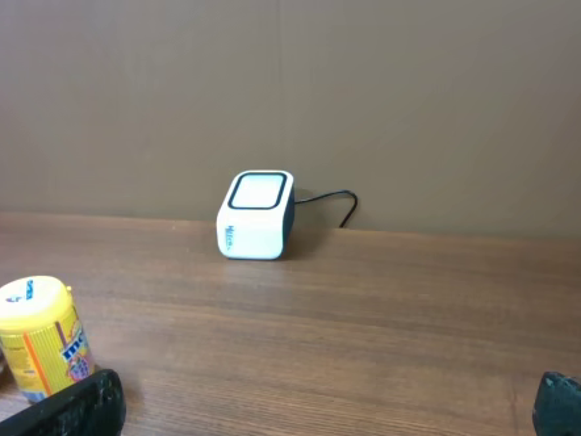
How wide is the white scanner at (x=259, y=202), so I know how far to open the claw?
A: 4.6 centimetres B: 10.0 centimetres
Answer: B
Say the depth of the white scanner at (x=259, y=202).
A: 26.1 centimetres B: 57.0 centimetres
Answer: B
